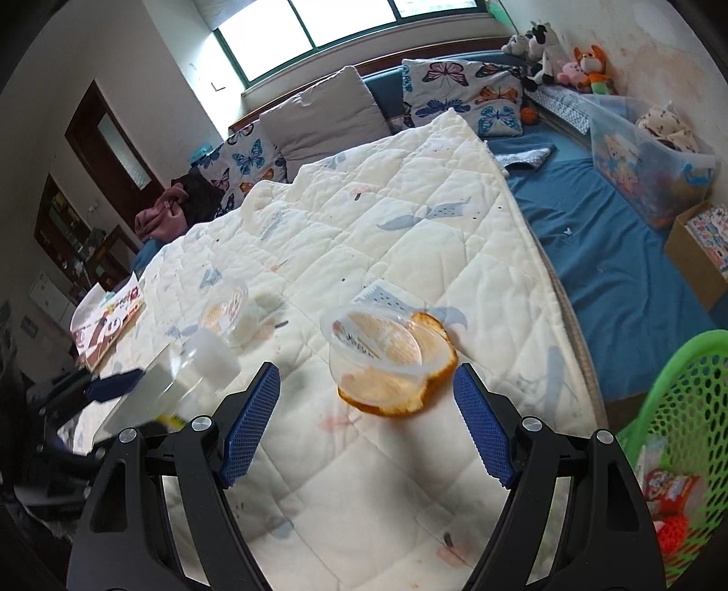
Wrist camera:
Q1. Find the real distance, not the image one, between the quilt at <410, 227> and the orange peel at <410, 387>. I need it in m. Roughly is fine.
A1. 0.16 m

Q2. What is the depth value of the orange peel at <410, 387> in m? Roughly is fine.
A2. 0.14 m

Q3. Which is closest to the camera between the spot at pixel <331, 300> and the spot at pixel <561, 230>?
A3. the spot at pixel <331, 300>

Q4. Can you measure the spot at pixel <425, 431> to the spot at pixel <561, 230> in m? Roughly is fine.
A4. 0.64 m

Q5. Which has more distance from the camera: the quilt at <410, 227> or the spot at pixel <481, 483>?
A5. the quilt at <410, 227>

